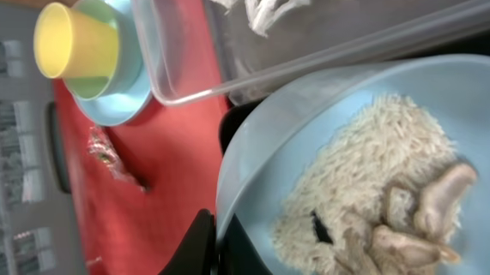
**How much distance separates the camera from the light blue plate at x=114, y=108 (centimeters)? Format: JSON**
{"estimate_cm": 36.9}

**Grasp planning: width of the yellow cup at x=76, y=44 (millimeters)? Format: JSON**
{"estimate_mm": 90}

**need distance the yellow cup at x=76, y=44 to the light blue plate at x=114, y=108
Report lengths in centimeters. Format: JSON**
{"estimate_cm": 11.6}

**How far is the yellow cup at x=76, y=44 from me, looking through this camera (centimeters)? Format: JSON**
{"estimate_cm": 27.0}

